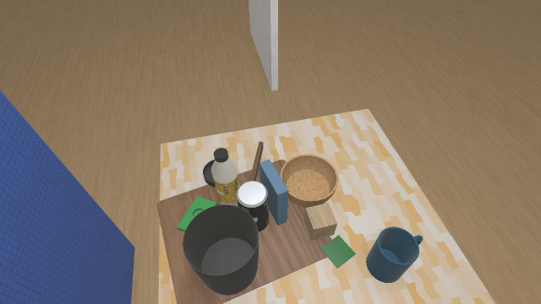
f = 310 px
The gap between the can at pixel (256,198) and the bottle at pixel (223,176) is 1.2 in.
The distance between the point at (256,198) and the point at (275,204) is 2.2 in.
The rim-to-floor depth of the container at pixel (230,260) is 5.2 in.
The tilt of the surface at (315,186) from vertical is 90 deg.
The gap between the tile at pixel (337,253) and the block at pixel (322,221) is 0.3 in.
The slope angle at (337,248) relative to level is 0 deg.
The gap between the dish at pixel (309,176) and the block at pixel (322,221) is 0.5 in.
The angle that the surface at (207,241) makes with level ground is 86 deg.
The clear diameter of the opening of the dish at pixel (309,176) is 5.2 in.
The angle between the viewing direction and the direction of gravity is 41 deg.
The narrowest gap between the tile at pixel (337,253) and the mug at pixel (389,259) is 0.9 in.
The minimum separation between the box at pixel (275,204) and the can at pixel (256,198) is 0.4 in.
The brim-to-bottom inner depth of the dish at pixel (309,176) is 1.8 in.
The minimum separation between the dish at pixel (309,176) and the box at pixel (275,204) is 0.8 in.
